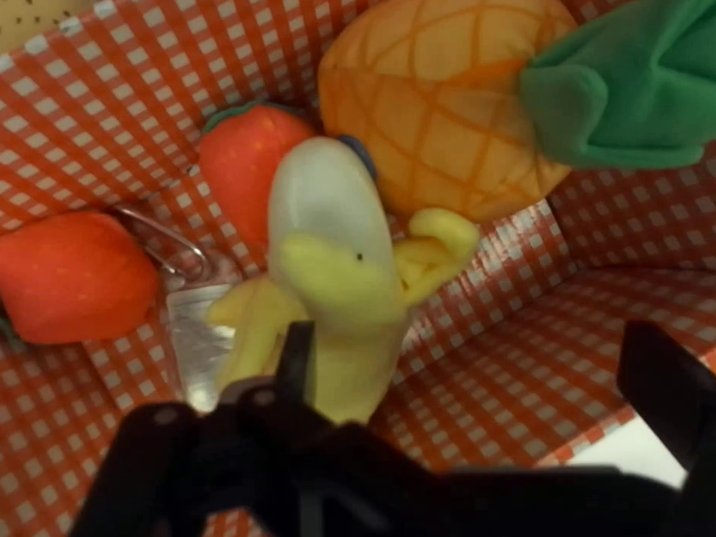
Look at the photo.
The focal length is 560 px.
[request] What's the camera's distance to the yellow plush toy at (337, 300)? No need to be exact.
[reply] 0.15 meters
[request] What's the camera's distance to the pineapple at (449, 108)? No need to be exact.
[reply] 0.16 meters
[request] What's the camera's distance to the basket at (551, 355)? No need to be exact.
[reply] 0.20 meters
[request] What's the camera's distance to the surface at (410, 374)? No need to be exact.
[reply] 0.25 meters
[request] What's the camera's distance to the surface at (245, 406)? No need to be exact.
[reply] 0.11 meters
